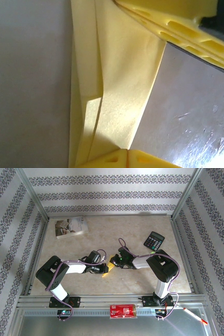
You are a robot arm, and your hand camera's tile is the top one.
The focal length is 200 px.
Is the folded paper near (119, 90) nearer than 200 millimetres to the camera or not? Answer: yes
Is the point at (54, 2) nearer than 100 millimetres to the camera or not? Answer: yes
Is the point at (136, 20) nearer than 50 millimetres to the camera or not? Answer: no
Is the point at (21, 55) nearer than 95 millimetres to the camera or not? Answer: yes
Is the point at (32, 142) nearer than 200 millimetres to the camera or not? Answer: yes
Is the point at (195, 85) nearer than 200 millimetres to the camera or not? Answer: yes
